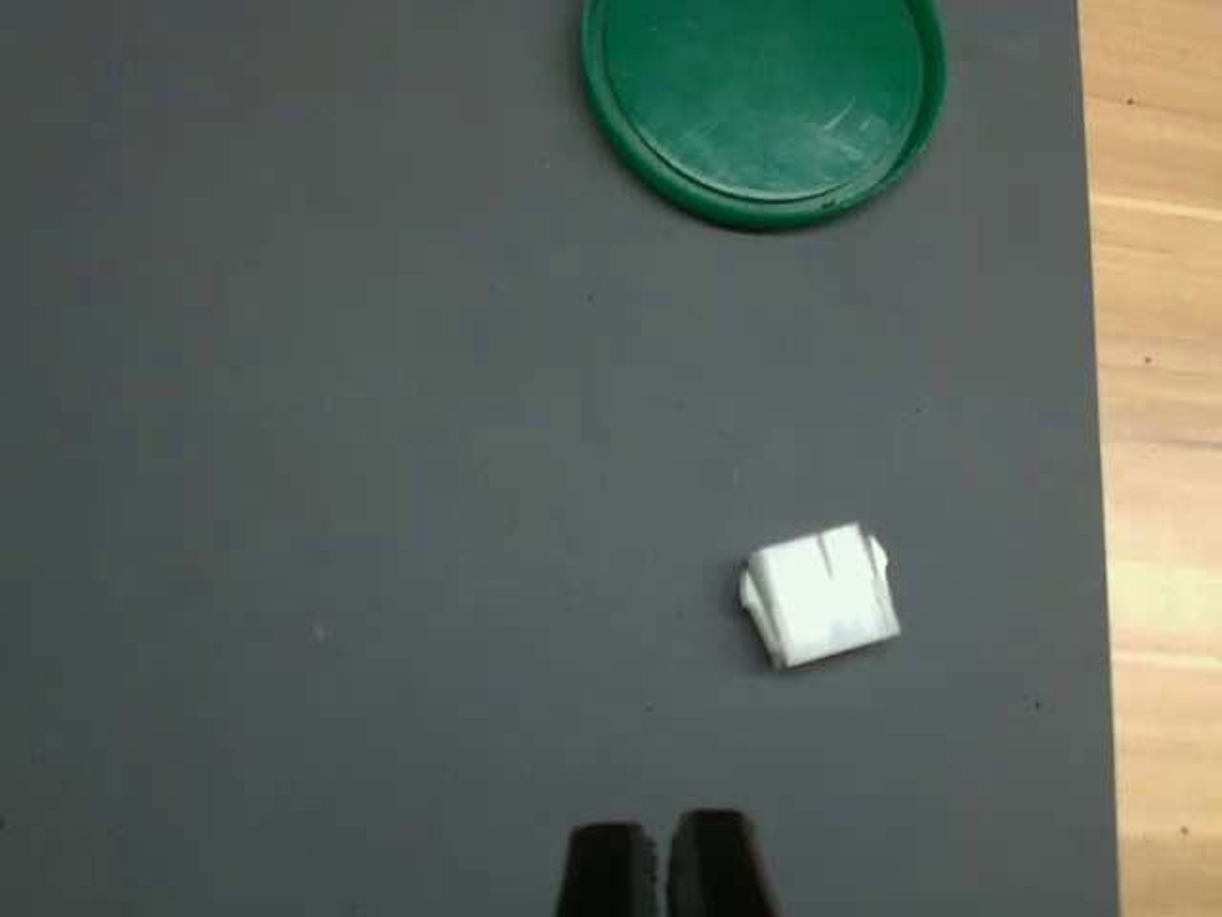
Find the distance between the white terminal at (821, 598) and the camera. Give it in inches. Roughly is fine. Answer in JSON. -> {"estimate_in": 9}
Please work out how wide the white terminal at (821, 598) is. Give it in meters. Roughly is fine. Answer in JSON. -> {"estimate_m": 0.03}
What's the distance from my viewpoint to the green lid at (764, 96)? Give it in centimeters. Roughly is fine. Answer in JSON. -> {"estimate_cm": 28}
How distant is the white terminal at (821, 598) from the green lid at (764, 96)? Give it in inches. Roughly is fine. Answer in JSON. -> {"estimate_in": 5}
